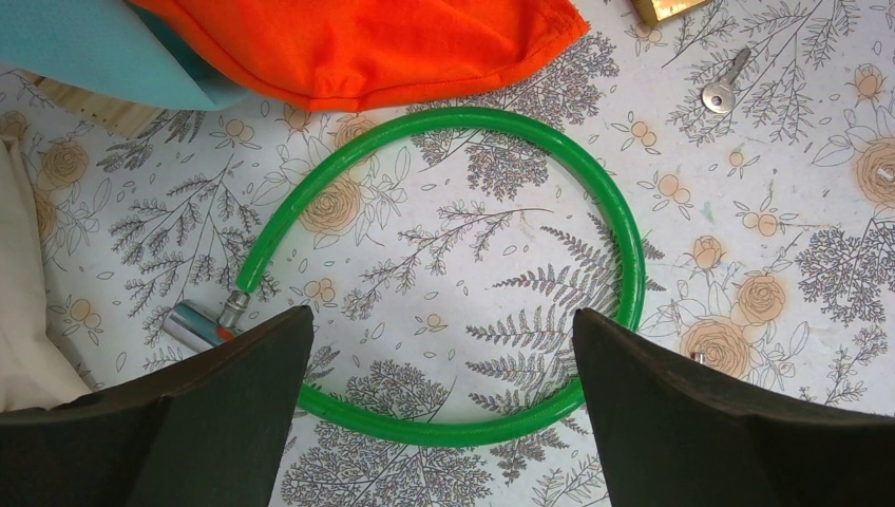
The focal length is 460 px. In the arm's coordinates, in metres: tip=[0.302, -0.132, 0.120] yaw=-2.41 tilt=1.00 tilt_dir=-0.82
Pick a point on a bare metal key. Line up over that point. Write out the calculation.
Bare metal key: at (719, 97)
Spot straight below the gripper: (449, 316)
Gap right in the picture ~ 0.157 m
Gap up in the picture ~ 0.127 m
Picture right, in the arm's axes = (cos(yaw), sin(yaw)) = (cos(-2.41), sin(-2.41)) = (-0.744, -0.668)
Picture up, in the arm's axes = (-sin(yaw), cos(yaw)) = (0.668, -0.744)
Move = gap right * picture right + gap up * picture up = 0.157 * (-0.744, -0.668) + 0.127 * (0.668, -0.744) = (-0.032, -0.199) m
Target = tip + move = (0.302, -0.132) + (-0.032, -0.199) = (0.270, -0.331) m
Length of the move = sqrt((-0.032)**2 + (-0.199)**2) = 0.202 m
Already lined up (within 0.02 m)? 0.202 >= 0.02, so no
